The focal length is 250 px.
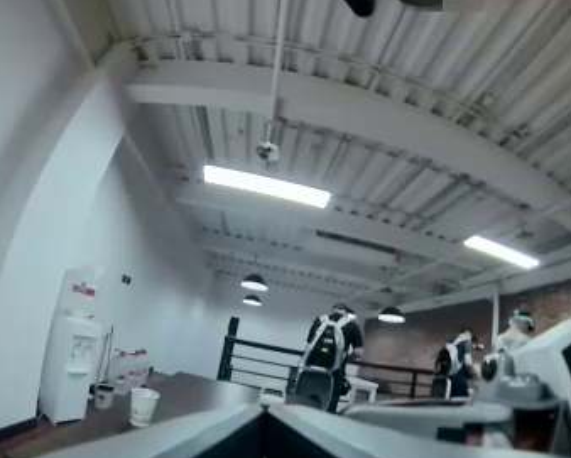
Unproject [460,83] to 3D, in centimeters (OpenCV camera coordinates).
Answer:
(126.1, -109.7, 162.6)

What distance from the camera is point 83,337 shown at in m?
1.45

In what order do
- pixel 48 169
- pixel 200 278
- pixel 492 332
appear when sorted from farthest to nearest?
pixel 200 278 > pixel 492 332 > pixel 48 169

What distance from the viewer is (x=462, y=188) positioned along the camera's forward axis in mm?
2590

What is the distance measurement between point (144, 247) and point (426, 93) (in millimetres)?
3215

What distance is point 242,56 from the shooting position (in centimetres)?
179.0

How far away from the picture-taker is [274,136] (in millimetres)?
2508

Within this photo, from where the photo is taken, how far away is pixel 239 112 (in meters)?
2.30

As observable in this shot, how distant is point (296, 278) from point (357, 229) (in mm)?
1893

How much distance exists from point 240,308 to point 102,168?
11.950 feet

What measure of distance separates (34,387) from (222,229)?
370.6 cm

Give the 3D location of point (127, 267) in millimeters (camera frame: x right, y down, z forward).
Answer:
(-1754, 378, 2496)

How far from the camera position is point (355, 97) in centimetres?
184.6

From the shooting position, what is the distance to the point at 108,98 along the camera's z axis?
155.2 centimetres

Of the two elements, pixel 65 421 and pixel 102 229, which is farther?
pixel 102 229

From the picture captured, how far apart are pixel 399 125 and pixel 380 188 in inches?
47.40

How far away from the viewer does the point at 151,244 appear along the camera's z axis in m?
2.99

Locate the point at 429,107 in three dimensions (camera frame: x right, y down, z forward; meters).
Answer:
(1.137, -0.993, 1.885)

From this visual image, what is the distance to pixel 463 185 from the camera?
2.54 m

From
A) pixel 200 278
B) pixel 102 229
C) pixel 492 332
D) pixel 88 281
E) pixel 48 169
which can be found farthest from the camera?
pixel 200 278

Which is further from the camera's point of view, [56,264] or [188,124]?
[188,124]

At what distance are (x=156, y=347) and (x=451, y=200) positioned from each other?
4.58 metres
